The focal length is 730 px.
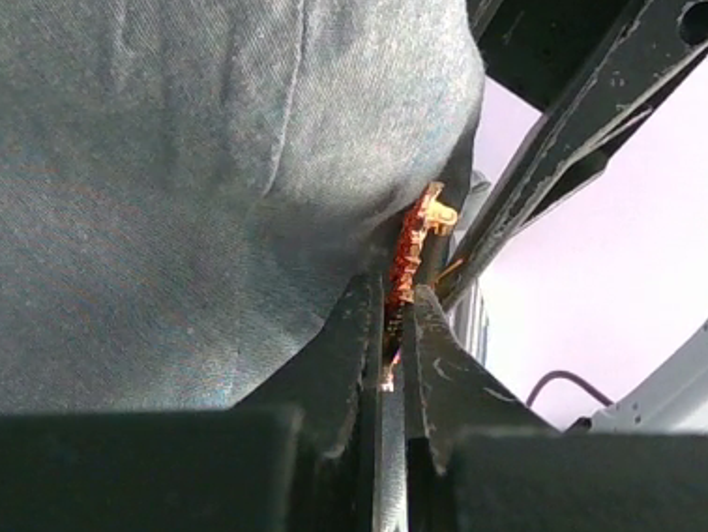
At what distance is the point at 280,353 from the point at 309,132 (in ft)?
0.17

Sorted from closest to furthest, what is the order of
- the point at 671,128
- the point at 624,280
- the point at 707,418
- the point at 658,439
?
the point at 658,439, the point at 707,418, the point at 671,128, the point at 624,280

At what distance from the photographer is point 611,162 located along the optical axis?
2.519ft

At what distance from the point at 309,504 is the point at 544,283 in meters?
0.87

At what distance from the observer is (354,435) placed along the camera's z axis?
7.4cm

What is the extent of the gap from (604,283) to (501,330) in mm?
144

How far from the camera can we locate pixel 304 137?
0.13 m

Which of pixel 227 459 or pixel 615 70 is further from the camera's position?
pixel 615 70

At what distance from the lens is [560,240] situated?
842 millimetres

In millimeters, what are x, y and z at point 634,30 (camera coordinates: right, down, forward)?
(56, -47, 140)

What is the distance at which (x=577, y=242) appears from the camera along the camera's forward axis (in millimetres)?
840

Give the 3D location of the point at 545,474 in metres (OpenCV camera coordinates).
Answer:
(0.009, 0.009, 0.033)

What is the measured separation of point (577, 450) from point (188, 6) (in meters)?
0.10

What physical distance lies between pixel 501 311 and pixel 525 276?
0.06 metres

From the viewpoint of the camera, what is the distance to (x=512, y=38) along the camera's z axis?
0.18 meters

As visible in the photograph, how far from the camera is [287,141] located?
13.0 centimetres

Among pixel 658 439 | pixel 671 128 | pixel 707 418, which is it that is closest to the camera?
pixel 658 439

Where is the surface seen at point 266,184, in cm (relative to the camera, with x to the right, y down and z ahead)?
(-1.6, -1.5, 13.5)

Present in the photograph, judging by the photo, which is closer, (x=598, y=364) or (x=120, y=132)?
(x=120, y=132)

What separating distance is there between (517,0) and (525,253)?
703 millimetres

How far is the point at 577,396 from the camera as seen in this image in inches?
38.17

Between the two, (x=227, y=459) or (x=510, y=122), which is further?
(x=510, y=122)

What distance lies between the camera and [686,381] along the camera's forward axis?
0.47 m
